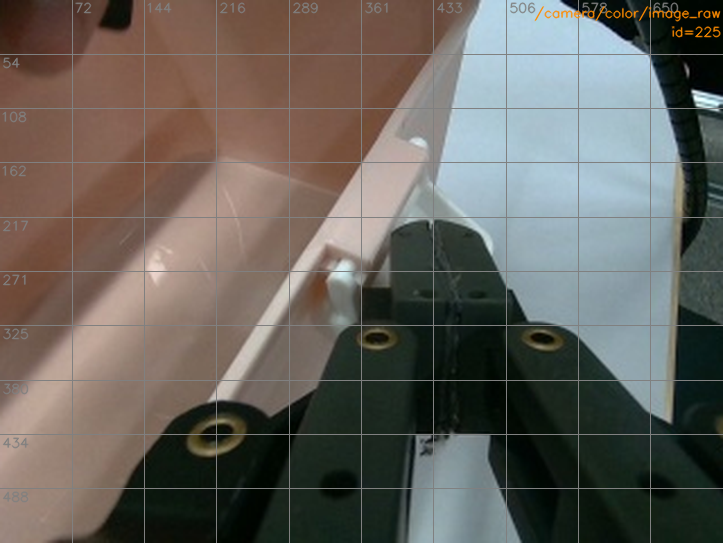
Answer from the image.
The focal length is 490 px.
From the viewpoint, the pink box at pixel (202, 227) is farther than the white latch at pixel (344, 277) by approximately 6.9 inches.
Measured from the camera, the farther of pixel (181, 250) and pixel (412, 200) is pixel (181, 250).
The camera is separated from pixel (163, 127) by 10.2 inches.
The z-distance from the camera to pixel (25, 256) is 8.6 inches.
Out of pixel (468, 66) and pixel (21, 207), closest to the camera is pixel (21, 207).
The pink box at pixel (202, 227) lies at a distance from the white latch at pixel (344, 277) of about 7.6 inches.
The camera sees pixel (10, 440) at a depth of 7.6 inches.
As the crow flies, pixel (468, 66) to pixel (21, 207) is 10.9 inches.
